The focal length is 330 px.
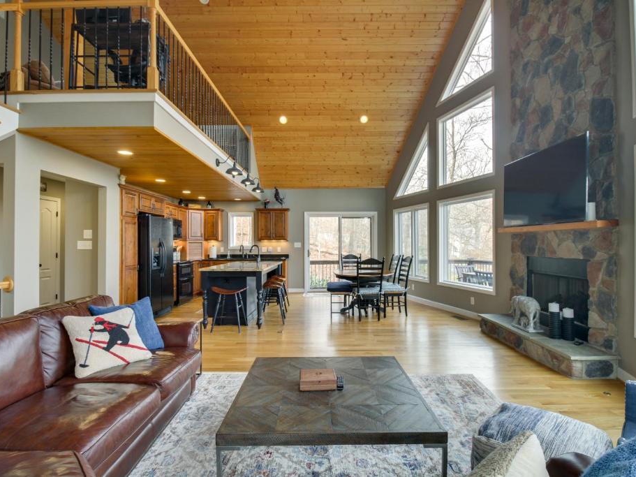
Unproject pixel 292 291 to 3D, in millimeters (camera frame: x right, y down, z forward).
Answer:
(-646, 1335, 8312)

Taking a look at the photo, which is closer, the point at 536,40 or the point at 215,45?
the point at 536,40

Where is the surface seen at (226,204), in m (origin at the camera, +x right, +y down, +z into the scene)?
(-2.33, -0.87, 8.44)

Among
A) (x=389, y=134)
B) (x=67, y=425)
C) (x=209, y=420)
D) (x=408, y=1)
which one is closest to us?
(x=67, y=425)

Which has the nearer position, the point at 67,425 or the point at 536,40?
the point at 67,425

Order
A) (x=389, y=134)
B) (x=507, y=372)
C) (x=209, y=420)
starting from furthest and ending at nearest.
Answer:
(x=389, y=134) > (x=507, y=372) > (x=209, y=420)

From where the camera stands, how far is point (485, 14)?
507 centimetres

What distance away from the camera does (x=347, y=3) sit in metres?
5.21

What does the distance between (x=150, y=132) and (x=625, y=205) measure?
454 centimetres

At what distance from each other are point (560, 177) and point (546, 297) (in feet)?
5.02

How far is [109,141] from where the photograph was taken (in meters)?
3.58

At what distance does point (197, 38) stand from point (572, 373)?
22.7 ft

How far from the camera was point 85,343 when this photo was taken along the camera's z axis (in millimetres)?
2144

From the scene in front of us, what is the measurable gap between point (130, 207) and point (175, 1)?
3.32 metres

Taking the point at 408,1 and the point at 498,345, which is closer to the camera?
the point at 498,345

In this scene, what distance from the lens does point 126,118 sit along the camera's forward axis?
3114 mm

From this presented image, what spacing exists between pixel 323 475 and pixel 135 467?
3.52ft

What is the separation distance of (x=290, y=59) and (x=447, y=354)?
17.6ft

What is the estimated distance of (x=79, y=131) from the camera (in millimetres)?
3272

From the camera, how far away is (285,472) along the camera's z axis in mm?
1852

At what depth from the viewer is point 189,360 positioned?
8.16 feet

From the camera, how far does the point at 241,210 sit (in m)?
8.46

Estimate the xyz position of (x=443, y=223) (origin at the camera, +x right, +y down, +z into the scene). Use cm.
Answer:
(235, -27, 613)
